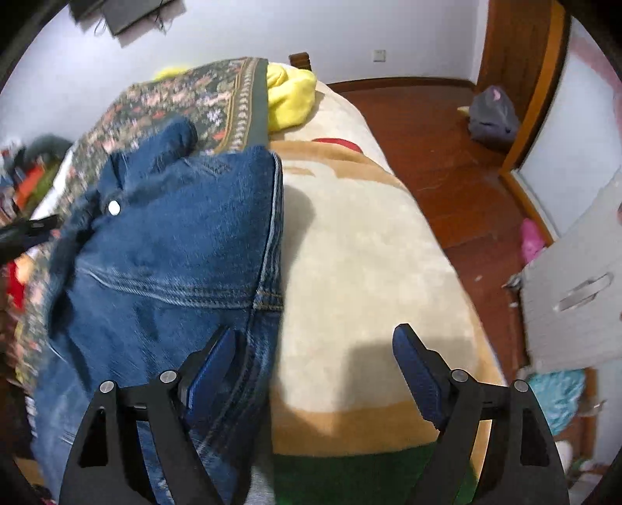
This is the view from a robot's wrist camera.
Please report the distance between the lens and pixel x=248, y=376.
It's about 108 mm away.
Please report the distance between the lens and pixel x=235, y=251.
It's about 121 mm away.
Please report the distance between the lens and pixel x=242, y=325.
It's about 117 mm away.
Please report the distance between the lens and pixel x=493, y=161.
It's about 888 mm away.
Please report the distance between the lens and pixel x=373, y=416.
It's about 107 mm away.
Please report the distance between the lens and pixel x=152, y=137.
It's about 237 mm away.
